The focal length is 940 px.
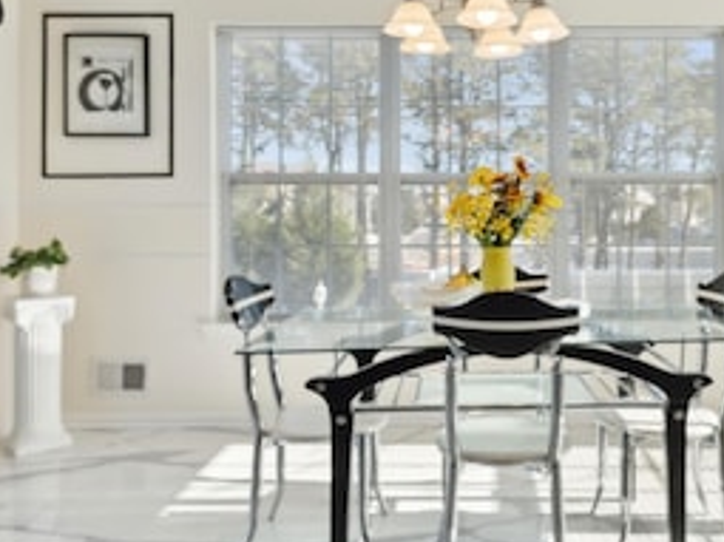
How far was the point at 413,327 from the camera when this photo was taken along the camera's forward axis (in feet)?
11.2

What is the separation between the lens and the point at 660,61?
4926 mm

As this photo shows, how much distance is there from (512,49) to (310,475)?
211 centimetres

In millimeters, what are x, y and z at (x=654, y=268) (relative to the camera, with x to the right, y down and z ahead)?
(1611, -15, 4987)

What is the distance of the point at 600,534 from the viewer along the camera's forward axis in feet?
10.9

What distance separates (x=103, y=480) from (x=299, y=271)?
1.50m

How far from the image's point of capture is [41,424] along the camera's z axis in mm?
4807

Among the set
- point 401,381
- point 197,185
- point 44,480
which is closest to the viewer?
point 401,381

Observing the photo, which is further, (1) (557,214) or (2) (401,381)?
(1) (557,214)

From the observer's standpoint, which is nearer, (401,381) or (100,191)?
(401,381)

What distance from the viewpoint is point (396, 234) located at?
5.12 m

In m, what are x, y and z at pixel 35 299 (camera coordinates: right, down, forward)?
(-1.52, 0.13, 4.74)

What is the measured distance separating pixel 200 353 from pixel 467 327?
281 centimetres

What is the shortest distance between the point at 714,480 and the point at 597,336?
143 centimetres

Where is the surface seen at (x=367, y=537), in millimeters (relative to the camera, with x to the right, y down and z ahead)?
(32, 883, 3180)

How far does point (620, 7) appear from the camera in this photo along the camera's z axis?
484 cm

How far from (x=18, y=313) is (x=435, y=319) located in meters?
2.63

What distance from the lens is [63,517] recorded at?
150 inches

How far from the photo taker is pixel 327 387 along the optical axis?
2812 mm

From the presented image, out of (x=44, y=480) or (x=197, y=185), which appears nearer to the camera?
(x=44, y=480)

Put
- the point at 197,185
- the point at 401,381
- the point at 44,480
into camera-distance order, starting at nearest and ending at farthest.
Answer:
1. the point at 401,381
2. the point at 44,480
3. the point at 197,185

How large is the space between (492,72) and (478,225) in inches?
78.9

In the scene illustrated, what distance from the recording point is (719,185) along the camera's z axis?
16.1ft
